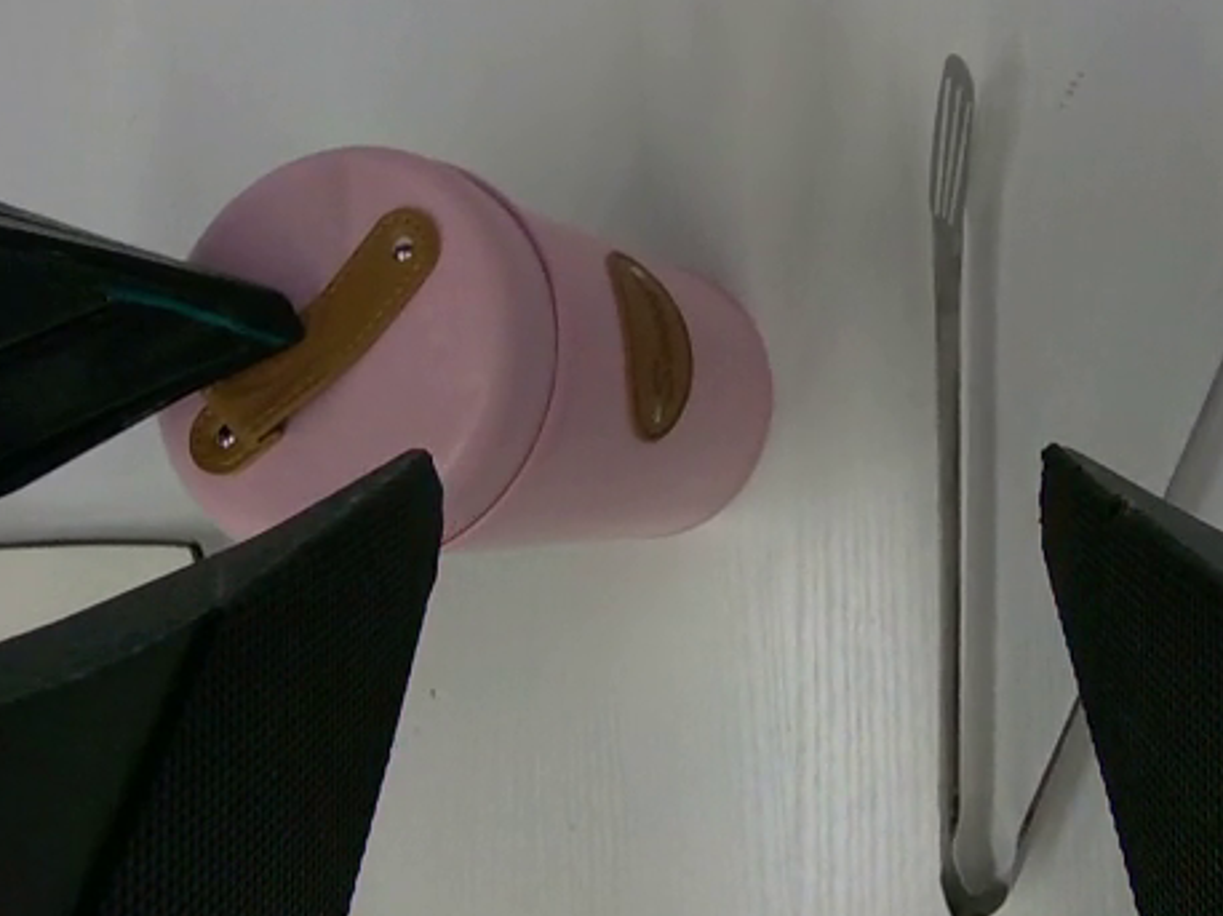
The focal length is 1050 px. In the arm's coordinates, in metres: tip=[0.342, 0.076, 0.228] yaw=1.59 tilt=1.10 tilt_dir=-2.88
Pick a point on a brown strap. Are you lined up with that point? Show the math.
Brown strap: pixel (238, 425)
Where the gripper would land if it went straight down: (1023, 496)
Gap right in the picture ≈ -0.154 m
Gap up in the picture ≈ 0.016 m
Picture right, in the arm's axes = (cos(yaw), sin(yaw)) = (cos(1.59), sin(1.59)) = (-0.019, 1.000)
Picture up, in the arm's axes = (-sin(yaw), cos(yaw)) = (-1.000, -0.019)
Move = gap right × picture right + gap up × picture up = -0.154 × (-0.019, 1.000) + 0.016 × (-1.000, -0.019) = (-0.013, -0.154) m
New position = tip + move = (0.342, 0.076) + (-0.013, -0.154) = (0.329, -0.078) m
Length of the move = √((-0.013)² + (-0.154)²) = 0.155 m
Lined up (within 0.02 m)? 0.155 ≥ 0.02, so no
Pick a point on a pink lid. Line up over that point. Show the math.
Pink lid: pixel (452, 380)
Where the gripper would land if it went straight down: (1023, 496)
Gap right in the picture ≈ -0.098 m
Gap up in the picture ≈ 0.025 m
Picture right, in the arm's axes = (cos(yaw), sin(yaw)) = (cos(1.59), sin(1.59)) = (-0.019, 1.000)
Picture up, in the arm's axes = (-sin(yaw), cos(yaw)) = (-1.000, -0.019)
Move = gap right × picture right + gap up × picture up = -0.098 × (-0.019, 1.000) + 0.025 × (-1.000, -0.019) = (-0.023, -0.098) m
New position = tip + move = (0.342, 0.076) + (-0.023, -0.098) = (0.319, -0.022) m
Length of the move = √((-0.023)² + (-0.098)²) = 0.101 m
Already lined up (within 0.02 m)? 0.101 ≥ 0.02, so no
